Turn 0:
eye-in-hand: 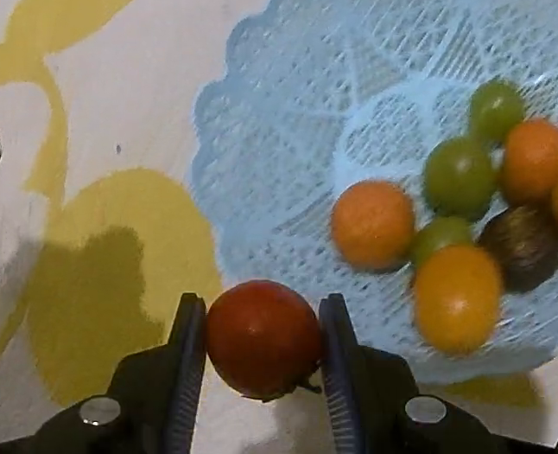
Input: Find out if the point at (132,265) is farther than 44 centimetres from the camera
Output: No
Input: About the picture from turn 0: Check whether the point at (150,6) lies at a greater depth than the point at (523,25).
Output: Yes
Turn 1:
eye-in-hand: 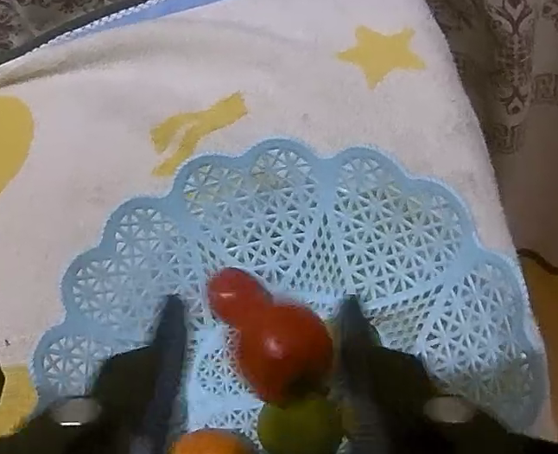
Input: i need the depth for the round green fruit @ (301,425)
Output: Approximately 20.6 centimetres
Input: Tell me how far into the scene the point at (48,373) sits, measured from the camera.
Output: Approximately 22.5 centimetres
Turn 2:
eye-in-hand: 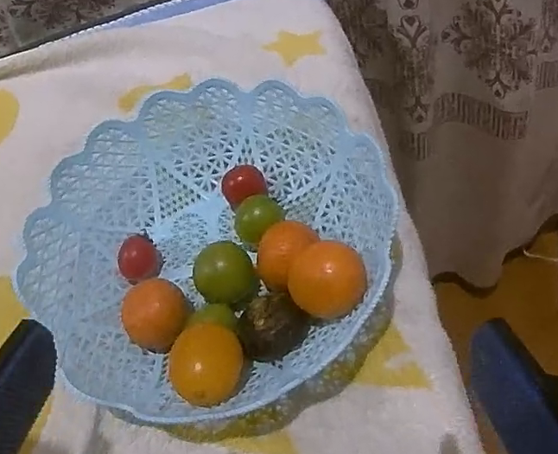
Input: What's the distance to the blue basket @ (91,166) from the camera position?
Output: Approximately 33.0 centimetres
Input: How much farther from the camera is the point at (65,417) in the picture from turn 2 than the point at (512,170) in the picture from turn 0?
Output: 6.9 centimetres
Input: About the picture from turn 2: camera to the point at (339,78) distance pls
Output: Approximately 39.1 centimetres
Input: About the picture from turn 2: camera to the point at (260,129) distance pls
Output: Approximately 33.9 centimetres
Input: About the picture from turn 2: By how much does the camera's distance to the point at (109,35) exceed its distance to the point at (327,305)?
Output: Approximately 22.5 centimetres
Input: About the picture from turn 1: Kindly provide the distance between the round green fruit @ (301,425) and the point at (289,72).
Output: Approximately 21.2 centimetres
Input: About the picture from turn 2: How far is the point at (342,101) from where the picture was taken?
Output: Approximately 37.5 centimetres
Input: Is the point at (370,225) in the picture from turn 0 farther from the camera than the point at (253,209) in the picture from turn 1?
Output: No
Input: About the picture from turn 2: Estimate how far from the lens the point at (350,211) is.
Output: Approximately 29.9 centimetres
